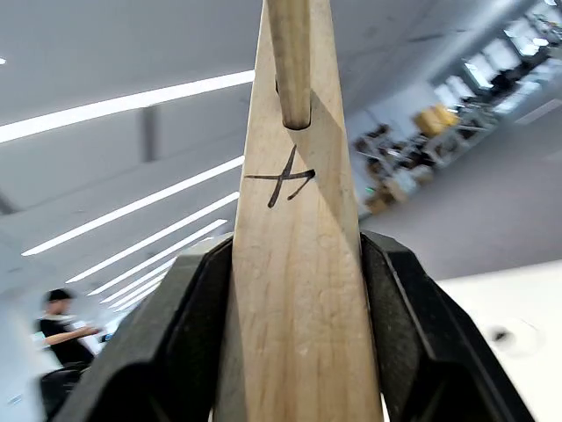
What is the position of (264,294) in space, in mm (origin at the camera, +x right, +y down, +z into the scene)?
(-8, 22, 82)

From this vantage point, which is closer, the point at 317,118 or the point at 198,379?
the point at 198,379

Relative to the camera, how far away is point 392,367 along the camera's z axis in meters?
0.067

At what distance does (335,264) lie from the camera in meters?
0.086

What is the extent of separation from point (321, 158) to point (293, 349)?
0.068 metres

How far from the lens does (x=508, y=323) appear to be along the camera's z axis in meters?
0.355

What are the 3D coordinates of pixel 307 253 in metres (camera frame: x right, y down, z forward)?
(0.005, 0.010, 0.088)

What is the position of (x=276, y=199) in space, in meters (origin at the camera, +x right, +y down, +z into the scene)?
(-0.006, -0.009, 0.097)

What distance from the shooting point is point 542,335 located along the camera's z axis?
12.14 inches

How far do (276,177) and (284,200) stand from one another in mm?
11

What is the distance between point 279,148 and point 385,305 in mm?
70

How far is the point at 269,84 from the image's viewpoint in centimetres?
11.7

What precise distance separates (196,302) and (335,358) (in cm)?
4.1

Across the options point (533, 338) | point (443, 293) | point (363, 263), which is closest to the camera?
point (443, 293)

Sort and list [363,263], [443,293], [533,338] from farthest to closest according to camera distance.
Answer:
[533,338]
[363,263]
[443,293]

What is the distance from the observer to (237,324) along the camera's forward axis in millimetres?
79

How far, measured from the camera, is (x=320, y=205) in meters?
0.095

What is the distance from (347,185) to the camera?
3.97 inches

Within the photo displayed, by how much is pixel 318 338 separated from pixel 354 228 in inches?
1.51

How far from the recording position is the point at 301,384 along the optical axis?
7.1 cm

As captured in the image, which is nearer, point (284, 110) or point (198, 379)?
point (198, 379)

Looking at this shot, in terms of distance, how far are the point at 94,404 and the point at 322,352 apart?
5.2cm

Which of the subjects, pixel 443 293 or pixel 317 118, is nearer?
pixel 443 293
